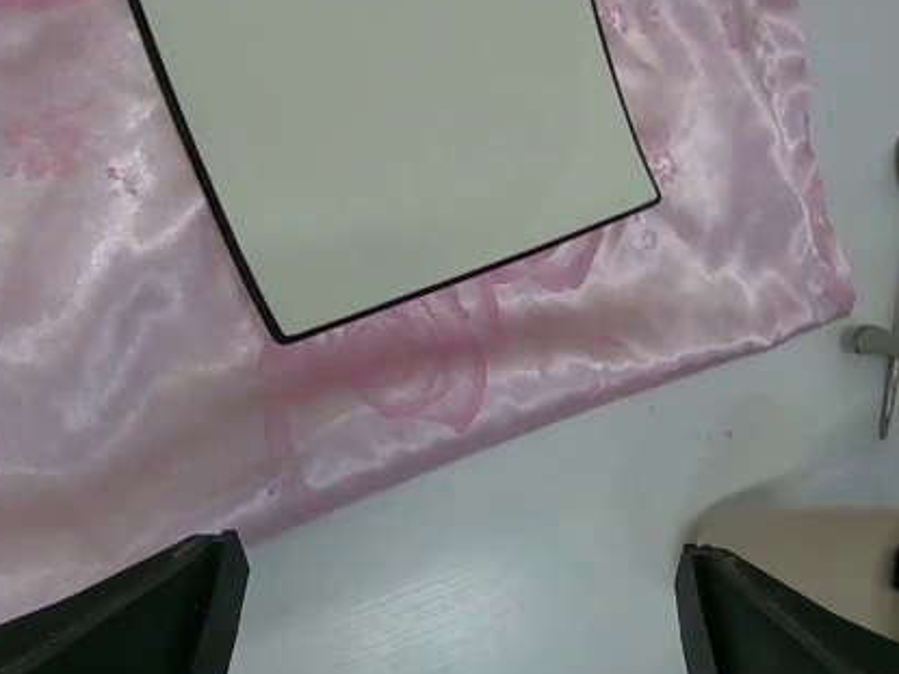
With respect to the fingers, the pink cloth at (44, 386) is located on the left.
The pink cloth at (44, 386) lies at roughly 0.303 m from the camera.
